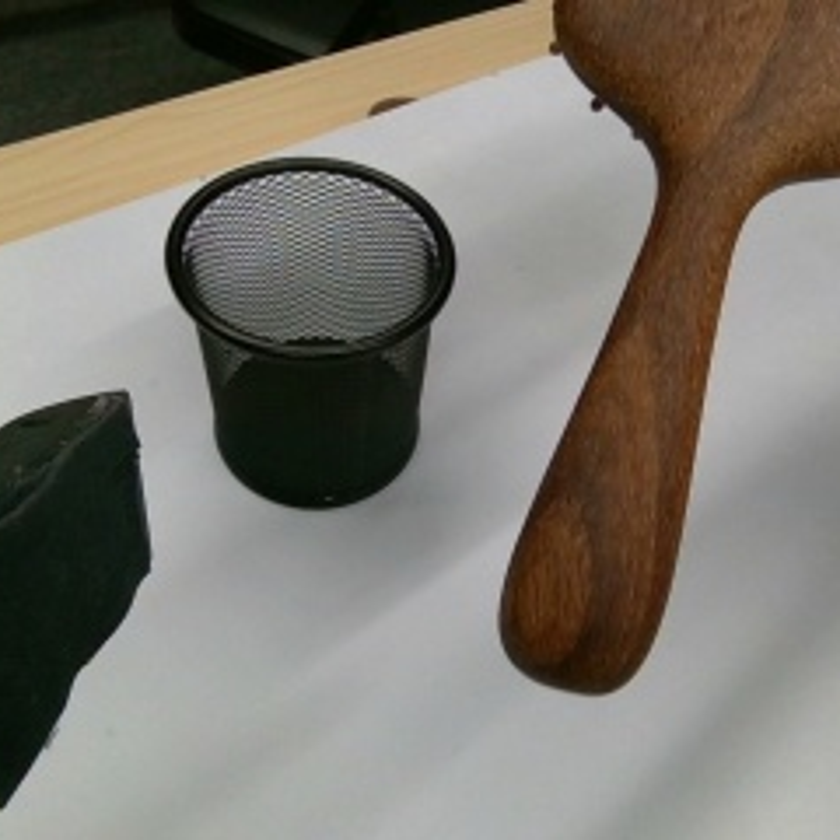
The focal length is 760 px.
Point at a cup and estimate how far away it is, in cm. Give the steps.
Location: (309, 243)
Edges: (282, 160), (377, 493)
Apparent span = √((377 - 282)² + (493 - 160)²) = 346 px
Physical span ≈ 12.7 cm
Depth = focal length × physical span / apparent span = 760 × 12.7 / 346 = 27.9 cm
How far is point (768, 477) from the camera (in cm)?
33.4
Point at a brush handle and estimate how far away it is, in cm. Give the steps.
Location: (586, 586)
Edges: (554, 685), (719, 190)
Apparent span = √((719 - 554)² + (685 - 190)²) = 522 px
Physical span ≈ 9.6 cm
Depth = focal length × physical span / apparent span = 760 × 9.6 / 522 = 14.0 cm
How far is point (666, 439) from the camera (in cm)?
13.6
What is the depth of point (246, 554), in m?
0.28
